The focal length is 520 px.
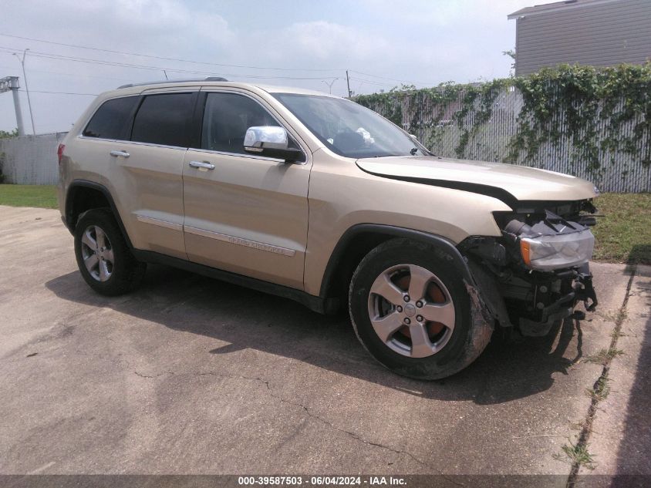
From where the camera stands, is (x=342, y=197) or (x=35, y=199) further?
(x=35, y=199)

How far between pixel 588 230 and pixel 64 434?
10.5 ft

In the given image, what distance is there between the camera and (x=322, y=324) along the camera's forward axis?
13.7 feet

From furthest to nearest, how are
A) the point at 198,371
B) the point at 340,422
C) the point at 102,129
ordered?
the point at 102,129 → the point at 198,371 → the point at 340,422

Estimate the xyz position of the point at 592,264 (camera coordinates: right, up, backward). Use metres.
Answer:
(2.78, -0.21, -5.45)

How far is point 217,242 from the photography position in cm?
399

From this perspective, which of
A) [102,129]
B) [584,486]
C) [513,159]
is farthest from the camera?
[513,159]

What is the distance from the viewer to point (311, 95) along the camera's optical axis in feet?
14.0

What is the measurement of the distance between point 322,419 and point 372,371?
0.59 metres

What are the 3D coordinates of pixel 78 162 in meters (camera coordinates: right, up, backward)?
(-2.34, 0.77, -4.96)

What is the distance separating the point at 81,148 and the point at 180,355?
2.46 metres

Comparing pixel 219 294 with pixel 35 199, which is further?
pixel 35 199

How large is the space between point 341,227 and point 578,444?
1.75m

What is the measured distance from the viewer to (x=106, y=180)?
4.72 m

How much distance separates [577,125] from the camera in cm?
1007

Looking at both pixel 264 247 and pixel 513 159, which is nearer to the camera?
pixel 264 247

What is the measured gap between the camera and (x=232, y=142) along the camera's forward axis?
4.01 m

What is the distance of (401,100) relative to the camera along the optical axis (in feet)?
40.3

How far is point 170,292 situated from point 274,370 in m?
2.09

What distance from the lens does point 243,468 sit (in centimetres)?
251

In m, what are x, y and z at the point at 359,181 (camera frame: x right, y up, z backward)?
(0.22, 0.39, -3.30)

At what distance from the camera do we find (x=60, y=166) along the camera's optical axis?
5174mm

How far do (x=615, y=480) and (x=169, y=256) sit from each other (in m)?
3.51
